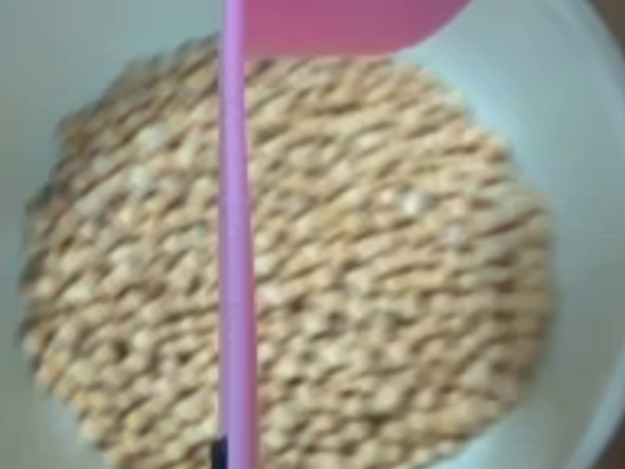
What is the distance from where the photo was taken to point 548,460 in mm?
222

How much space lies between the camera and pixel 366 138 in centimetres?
27.4

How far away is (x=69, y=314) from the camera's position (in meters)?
0.273

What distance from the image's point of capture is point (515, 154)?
0.887ft

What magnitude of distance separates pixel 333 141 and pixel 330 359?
0.056 metres

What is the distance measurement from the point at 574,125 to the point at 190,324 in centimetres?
10.4

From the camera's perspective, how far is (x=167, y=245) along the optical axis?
26.9 centimetres

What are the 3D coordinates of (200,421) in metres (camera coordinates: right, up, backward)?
(-0.029, -0.047, -0.265)

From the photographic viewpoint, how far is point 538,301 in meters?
0.259

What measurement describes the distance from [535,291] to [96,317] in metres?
0.111

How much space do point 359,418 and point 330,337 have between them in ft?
0.071

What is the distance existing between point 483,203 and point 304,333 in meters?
0.056

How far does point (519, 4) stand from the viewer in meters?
0.239

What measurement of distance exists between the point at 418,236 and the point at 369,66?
4.8cm

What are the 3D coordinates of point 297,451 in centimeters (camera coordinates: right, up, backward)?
(-0.4, -5.5, -26.6)

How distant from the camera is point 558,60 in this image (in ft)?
0.779

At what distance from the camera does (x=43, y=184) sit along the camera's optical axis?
284 millimetres

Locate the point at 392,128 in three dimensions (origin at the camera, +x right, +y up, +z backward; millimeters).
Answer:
(20, 27, -275)
